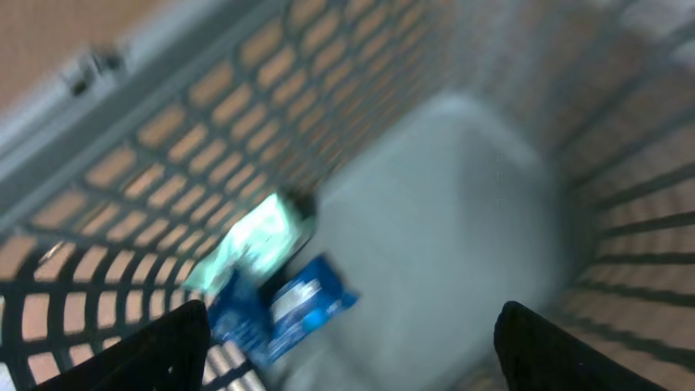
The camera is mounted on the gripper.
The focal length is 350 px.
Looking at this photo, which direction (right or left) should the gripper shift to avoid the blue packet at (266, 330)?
Right
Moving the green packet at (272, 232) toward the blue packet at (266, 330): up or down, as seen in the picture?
Down
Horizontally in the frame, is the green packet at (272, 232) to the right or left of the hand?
Left
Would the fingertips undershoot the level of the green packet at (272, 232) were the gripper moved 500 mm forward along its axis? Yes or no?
No
